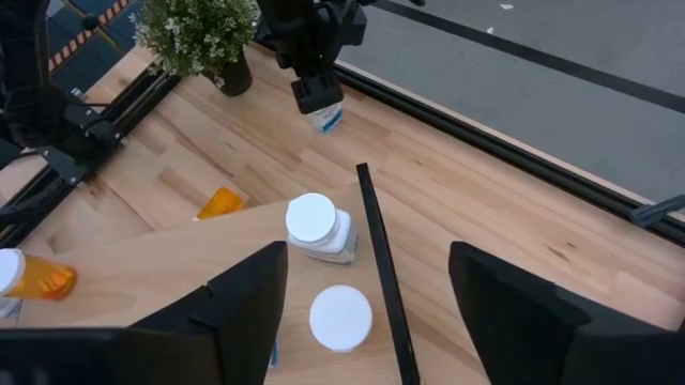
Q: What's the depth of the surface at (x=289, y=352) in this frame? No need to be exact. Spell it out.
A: twelve inches
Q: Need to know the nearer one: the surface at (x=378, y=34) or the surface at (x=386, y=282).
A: the surface at (x=386, y=282)
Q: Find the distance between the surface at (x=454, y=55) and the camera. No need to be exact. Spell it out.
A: sixty-five inches
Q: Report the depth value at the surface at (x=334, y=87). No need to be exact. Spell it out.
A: sixteen inches
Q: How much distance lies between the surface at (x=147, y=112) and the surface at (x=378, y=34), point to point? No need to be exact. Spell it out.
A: fifty-six inches
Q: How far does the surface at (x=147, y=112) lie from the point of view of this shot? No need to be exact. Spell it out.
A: twenty-seven inches
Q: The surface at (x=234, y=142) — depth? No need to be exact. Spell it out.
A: twenty-four inches
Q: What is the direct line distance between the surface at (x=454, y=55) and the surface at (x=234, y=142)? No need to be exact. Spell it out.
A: fifty-five inches
